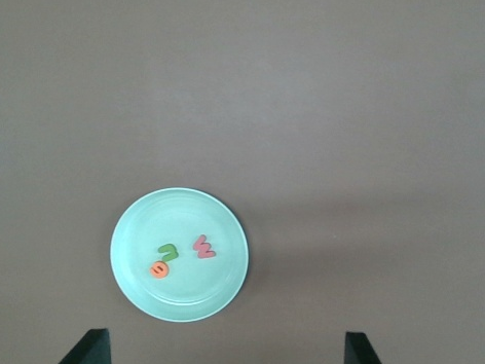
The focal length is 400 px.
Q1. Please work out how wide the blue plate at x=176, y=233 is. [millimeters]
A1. 199 mm

